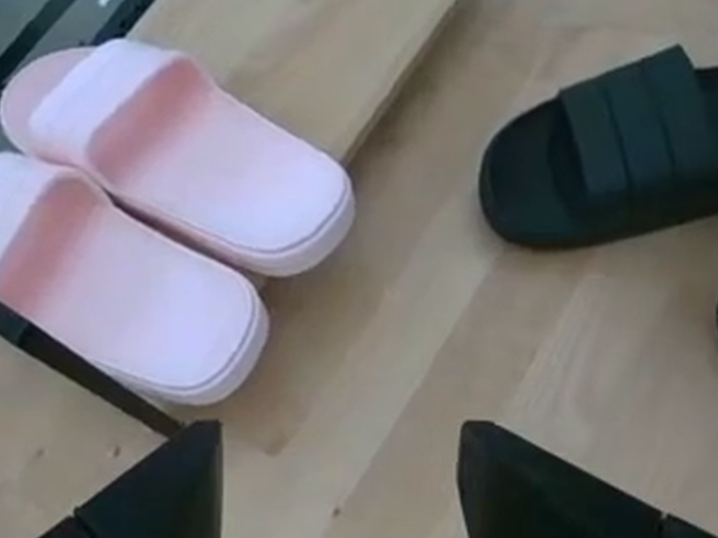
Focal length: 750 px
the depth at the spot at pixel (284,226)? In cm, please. 40.0 centimetres
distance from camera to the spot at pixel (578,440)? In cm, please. 40.7 centimetres
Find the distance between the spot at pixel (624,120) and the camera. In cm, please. 43.7 centimetres
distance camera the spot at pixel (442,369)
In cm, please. 43.4 centimetres
